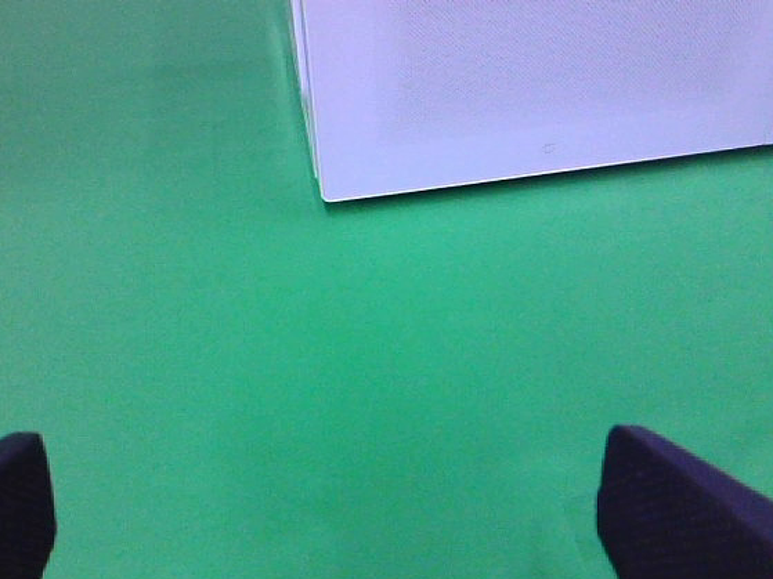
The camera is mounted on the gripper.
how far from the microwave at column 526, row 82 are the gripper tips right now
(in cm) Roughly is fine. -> 44 cm
